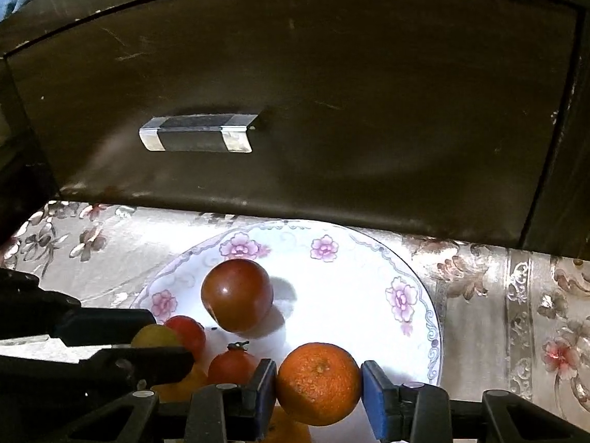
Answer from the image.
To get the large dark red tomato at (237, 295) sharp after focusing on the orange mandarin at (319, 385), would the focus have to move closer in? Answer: No
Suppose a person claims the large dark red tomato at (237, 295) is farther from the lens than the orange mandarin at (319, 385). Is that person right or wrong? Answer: Right
